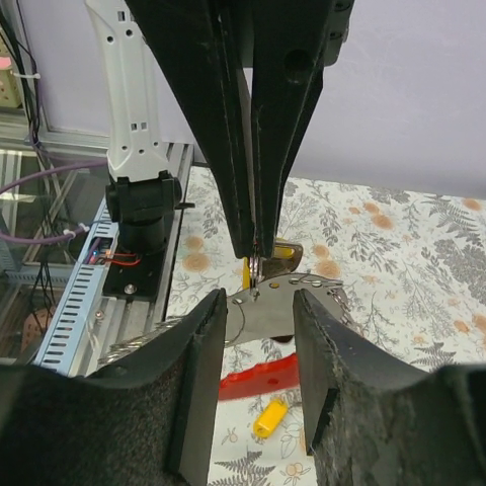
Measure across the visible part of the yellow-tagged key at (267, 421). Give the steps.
Real span ≈ 4.6 cm
Edge pixels: (257, 435), (283, 402)
Apparent span = √((283 − 257)² + (435 − 402)²) = 42 px
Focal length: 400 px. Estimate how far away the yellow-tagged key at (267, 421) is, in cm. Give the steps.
Depth = focal length × real span / apparent span = 400 × 4.6 / 42 = 43.8 cm
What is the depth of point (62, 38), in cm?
66.5
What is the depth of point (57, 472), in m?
0.034
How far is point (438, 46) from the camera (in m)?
0.691
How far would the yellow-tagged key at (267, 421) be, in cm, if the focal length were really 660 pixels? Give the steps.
Depth = focal length × real span / apparent span = 660 × 4.6 / 42 = 72.3 cm
